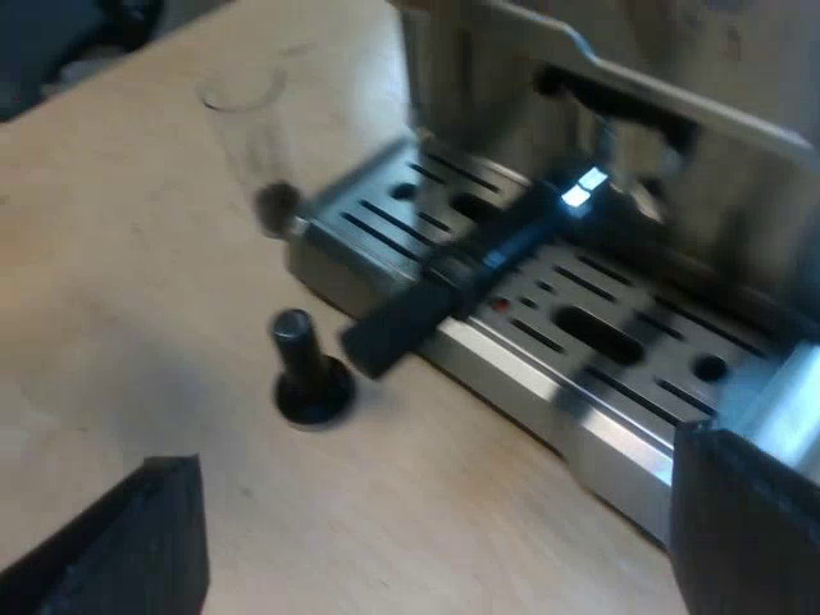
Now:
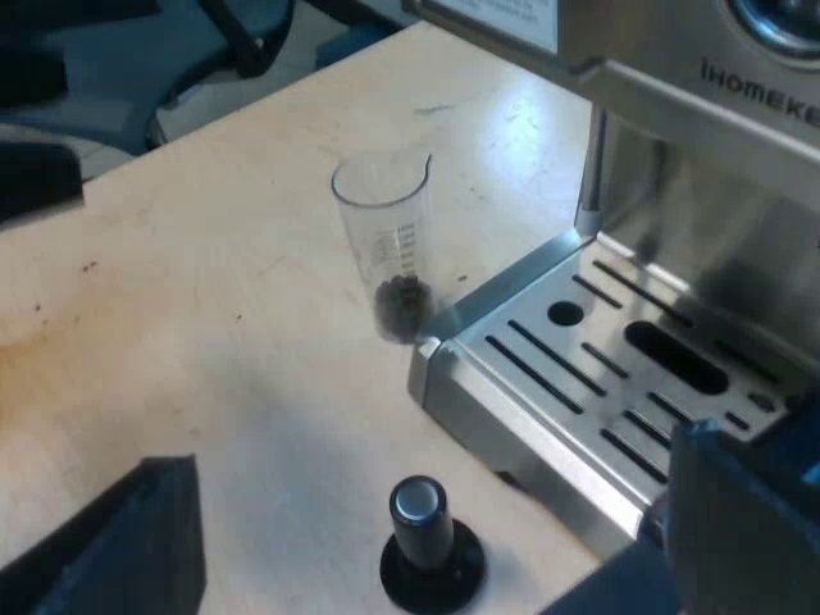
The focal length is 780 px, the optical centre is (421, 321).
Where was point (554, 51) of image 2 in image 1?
out of view
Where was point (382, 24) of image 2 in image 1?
out of view
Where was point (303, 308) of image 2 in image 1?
[194, 218]
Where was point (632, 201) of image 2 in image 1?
[446, 99]
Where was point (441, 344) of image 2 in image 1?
[306, 221]
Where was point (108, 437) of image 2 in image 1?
[34, 332]
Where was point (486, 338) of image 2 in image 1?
[341, 215]
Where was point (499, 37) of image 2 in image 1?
out of view
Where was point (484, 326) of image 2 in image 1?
[340, 205]
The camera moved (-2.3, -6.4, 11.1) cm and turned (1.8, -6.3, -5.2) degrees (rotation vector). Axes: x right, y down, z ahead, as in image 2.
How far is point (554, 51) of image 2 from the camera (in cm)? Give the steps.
Match in image 1: out of view, so can't triangulate
Depth: about 23.6 cm
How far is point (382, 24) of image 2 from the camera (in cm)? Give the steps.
Match in image 1: out of view, so can't triangulate
Depth: about 221.9 cm
